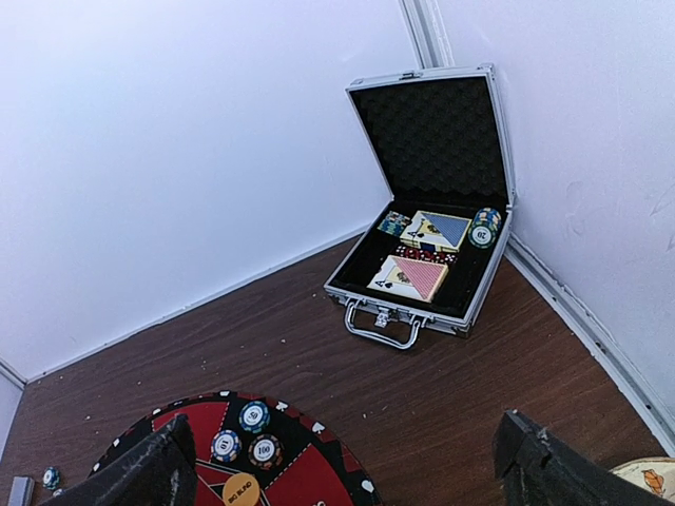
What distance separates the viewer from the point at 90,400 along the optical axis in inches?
20.32

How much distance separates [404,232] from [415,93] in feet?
0.661

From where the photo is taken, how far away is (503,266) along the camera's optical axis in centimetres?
44.5

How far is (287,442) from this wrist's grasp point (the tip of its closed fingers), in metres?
0.316

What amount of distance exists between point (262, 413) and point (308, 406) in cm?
5.7

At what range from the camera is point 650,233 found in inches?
9.48

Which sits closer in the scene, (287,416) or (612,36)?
(612,36)

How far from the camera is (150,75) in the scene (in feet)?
1.389

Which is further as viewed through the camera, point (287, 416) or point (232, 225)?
point (232, 225)

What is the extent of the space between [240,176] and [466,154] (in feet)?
1.111

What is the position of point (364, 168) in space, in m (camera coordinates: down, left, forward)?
(-0.133, -0.036, 0.573)

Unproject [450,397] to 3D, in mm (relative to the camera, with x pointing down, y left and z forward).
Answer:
(154, -113, 340)

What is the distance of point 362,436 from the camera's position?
1.114 ft

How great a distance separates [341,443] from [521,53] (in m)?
0.458

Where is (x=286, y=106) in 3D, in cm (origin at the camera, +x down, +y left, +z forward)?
(-21.1, 8.3, 49.7)

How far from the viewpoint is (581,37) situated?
220 mm

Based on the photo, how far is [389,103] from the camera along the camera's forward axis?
45.8cm

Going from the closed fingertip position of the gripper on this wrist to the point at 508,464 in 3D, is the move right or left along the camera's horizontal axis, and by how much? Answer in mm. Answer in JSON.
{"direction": "right", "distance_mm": 46}

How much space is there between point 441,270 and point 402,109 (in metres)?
0.222

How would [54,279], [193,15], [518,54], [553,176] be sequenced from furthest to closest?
[54,279] → [193,15] → [553,176] → [518,54]

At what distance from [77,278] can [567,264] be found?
82.7 centimetres

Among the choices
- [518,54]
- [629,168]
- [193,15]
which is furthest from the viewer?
[193,15]

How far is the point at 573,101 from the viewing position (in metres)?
0.276

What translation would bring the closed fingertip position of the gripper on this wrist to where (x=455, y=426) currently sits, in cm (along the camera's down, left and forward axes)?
(12.0, -11.0, 22.1)

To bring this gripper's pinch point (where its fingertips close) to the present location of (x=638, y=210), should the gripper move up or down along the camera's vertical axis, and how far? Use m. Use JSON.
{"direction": "up", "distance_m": 0.091}

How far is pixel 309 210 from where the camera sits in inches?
23.36

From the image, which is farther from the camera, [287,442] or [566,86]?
[287,442]
